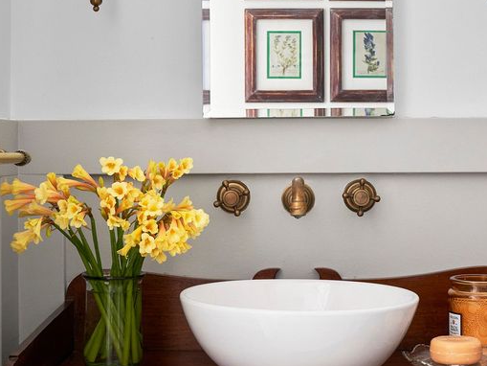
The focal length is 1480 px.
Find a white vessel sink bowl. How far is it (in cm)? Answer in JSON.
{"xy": [298, 330], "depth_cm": 238.7}
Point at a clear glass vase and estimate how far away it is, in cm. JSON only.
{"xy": [113, 324], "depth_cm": 265.5}
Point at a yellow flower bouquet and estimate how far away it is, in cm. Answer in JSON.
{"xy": [127, 241], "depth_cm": 257.6}
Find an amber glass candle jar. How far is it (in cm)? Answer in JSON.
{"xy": [481, 308], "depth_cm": 272.8}
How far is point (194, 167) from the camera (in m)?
2.942
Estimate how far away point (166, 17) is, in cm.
298.5
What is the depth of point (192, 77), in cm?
298.3
